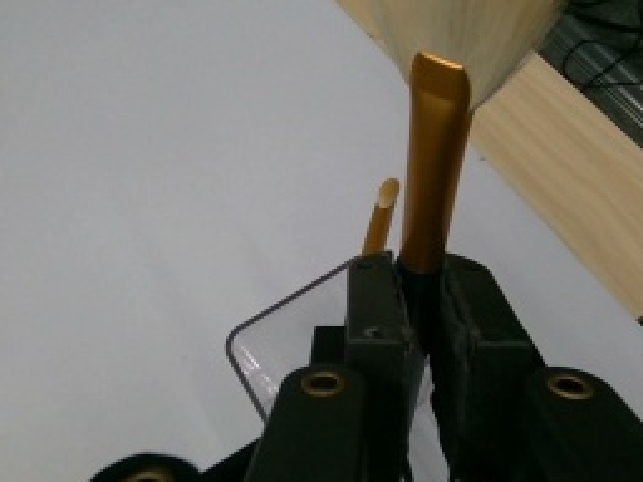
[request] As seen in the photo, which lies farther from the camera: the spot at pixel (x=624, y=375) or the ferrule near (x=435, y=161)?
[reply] the spot at pixel (x=624, y=375)
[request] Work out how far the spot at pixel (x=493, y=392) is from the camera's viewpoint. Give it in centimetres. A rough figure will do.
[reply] I'd estimate 8 centimetres.
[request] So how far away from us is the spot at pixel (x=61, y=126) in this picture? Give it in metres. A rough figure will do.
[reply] Somewhere near 0.36 metres.
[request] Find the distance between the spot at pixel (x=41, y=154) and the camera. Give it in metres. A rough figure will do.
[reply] The spot at pixel (x=41, y=154) sits about 0.35 metres away.
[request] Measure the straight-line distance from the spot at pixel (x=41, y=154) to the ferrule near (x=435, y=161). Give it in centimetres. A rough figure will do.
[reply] My estimate is 33 centimetres.
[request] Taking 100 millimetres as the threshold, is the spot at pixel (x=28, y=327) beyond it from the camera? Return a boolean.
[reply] true
